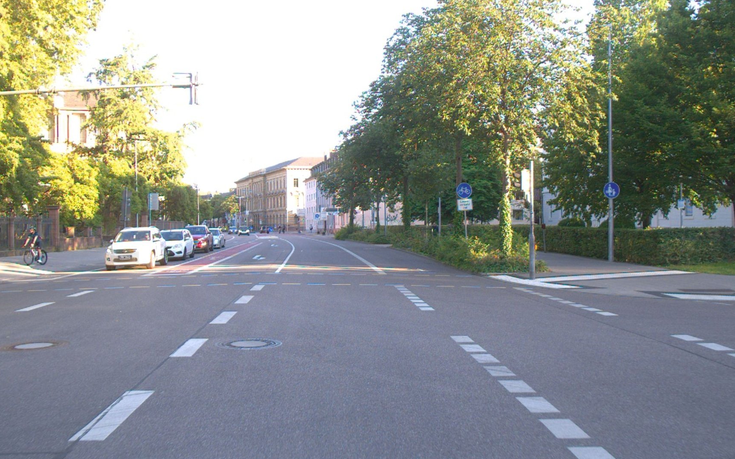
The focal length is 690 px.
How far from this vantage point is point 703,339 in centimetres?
943

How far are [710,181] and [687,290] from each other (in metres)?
12.0

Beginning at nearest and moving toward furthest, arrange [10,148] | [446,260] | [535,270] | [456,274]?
[535,270]
[456,274]
[446,260]
[10,148]

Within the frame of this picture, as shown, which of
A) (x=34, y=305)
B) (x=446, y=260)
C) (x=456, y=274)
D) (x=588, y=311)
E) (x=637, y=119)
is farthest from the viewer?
(x=446, y=260)

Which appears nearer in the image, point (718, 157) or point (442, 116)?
point (442, 116)

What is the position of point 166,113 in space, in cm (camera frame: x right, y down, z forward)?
(-2206, -1212, 7554)

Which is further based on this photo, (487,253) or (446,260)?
(446,260)

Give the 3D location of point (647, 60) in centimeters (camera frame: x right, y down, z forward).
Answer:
(1088, -627, 2688)

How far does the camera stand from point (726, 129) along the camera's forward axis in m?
27.0

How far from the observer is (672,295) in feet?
53.0

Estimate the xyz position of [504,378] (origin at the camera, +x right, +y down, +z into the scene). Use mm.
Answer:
(1379, 1426, 6995)

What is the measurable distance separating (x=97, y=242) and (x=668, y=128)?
39666 millimetres

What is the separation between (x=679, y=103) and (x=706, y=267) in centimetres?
709

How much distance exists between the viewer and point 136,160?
71739 millimetres

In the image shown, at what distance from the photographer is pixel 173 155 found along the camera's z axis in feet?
227

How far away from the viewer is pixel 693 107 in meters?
27.2

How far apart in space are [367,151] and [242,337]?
37361 mm

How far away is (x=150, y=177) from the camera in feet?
246

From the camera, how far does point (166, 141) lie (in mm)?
68208

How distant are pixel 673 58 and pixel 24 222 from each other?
3898 cm

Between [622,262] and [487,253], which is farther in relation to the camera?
[622,262]

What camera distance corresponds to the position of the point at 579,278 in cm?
2012

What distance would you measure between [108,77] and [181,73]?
62.9m
